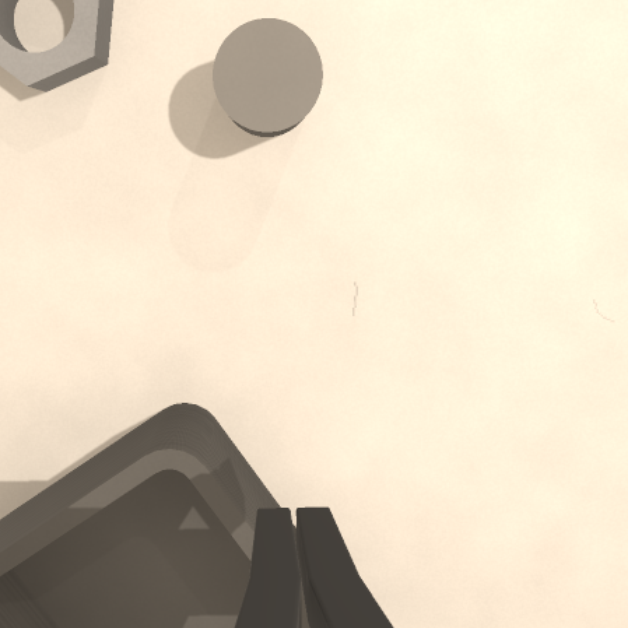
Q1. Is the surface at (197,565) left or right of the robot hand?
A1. Left.

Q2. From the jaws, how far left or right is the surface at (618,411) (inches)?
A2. Right 3.9 inches.

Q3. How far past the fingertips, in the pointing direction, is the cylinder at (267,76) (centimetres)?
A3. About 3.5 centimetres.

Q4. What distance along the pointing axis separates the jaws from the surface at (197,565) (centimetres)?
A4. About 6.9 centimetres.

